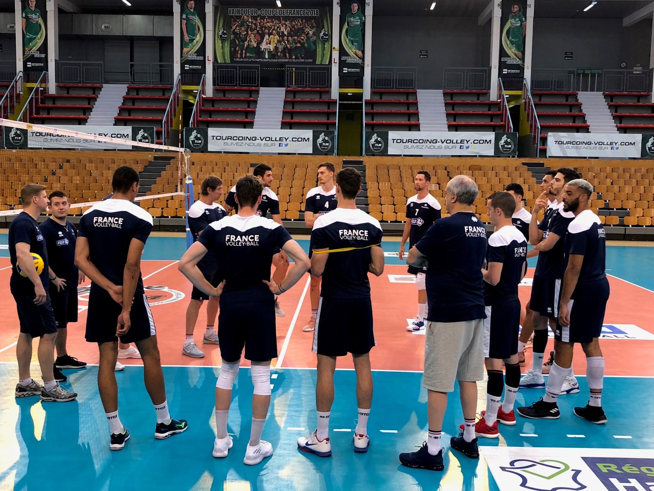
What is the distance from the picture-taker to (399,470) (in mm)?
3645

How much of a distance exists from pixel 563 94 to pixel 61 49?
25.1m

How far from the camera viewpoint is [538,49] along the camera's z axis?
2777 cm

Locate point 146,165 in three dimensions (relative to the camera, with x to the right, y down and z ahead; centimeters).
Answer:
(-659, -291, 2002)

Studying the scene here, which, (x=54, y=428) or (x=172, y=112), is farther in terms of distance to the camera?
(x=172, y=112)

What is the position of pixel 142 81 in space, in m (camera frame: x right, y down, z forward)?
(-9.49, -8.42, 28.27)

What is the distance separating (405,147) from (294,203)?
16.9ft

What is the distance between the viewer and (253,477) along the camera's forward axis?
3504 millimetres

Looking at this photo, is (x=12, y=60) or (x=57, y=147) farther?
(x=12, y=60)

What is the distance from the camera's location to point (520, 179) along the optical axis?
1883 centimetres

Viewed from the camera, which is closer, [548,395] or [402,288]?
[548,395]

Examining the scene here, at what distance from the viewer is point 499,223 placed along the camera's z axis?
162 inches

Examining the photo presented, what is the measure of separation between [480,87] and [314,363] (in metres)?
24.1

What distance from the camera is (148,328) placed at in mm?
3896

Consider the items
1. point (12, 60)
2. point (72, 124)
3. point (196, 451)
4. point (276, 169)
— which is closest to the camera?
point (196, 451)

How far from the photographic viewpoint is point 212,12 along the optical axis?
2492cm

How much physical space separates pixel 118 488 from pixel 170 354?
264 cm

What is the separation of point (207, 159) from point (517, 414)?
55.6 ft

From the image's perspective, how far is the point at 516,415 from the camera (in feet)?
15.0

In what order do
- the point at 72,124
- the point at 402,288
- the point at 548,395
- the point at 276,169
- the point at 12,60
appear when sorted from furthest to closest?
the point at 12,60
the point at 72,124
the point at 276,169
the point at 402,288
the point at 548,395

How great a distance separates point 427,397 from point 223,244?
2.45 m

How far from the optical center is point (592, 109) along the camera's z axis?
2431cm

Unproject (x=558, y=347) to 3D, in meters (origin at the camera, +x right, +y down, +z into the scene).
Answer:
(1.89, 0.83, 4.48)
